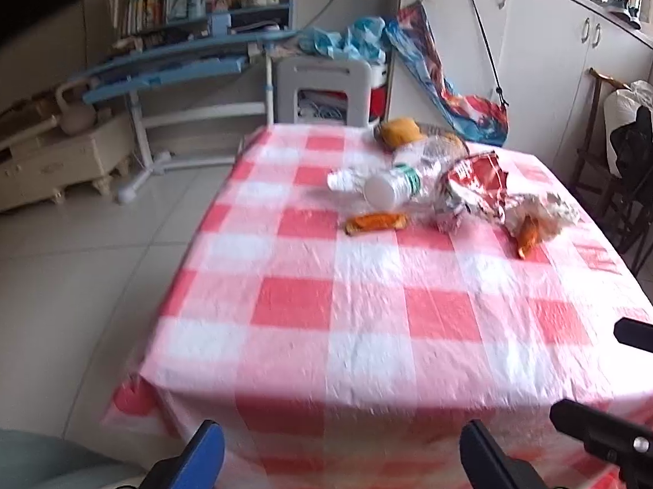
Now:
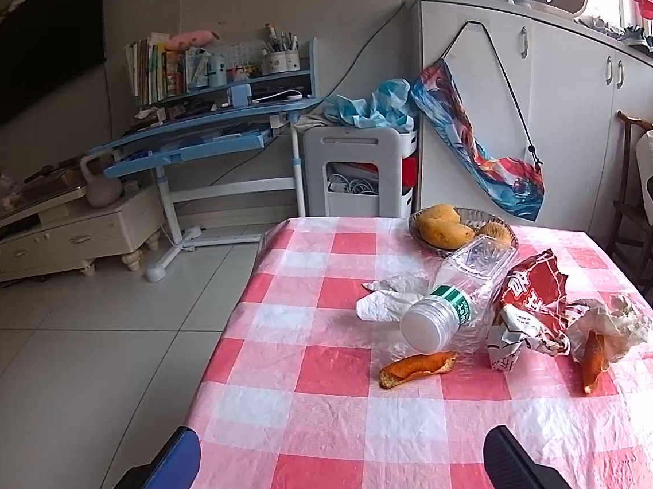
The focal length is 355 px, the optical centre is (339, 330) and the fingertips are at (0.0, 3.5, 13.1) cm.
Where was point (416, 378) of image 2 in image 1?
[375, 230]
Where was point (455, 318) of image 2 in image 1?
[408, 186]
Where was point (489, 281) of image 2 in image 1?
[438, 165]
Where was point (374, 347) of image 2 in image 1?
[341, 211]
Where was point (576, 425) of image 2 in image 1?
[511, 276]
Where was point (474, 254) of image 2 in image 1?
[427, 147]
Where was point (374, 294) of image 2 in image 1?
[342, 172]
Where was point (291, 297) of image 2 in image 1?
[270, 177]
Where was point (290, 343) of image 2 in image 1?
[270, 207]
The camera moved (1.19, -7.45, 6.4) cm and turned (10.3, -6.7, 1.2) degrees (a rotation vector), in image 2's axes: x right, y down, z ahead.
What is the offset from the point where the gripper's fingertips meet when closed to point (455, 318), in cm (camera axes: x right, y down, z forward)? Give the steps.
Same point in image 1: (408, 186)
Lens distortion: too large to triangulate
Estimated depth ≈ 26.5 cm
Right of the camera ≈ 9.0 cm
Down from the camera ≈ -0.9 cm
From the fingertips = (right, down, depth) - fingertips = (9.0, -0.9, 26.5) - (0.0, 3.5, 13.1) = (9.0, -4.4, 13.4) cm
If I closed now, would that point be between the fingertips? no
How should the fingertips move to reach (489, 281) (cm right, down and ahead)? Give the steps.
Same point in image 1: (438, 165)
Lens distortion: too large to triangulate
Estimated depth ≈ 28.3 cm
Right of the camera ≈ 12.8 cm
Down from the camera ≈ -4.2 cm
From the fingertips = (right, down, depth) - fingertips = (12.8, -4.2, 28.3) - (0.0, 3.5, 13.1) = (12.8, -7.7, 15.2) cm
If I closed now, would that point be between the fingertips? no
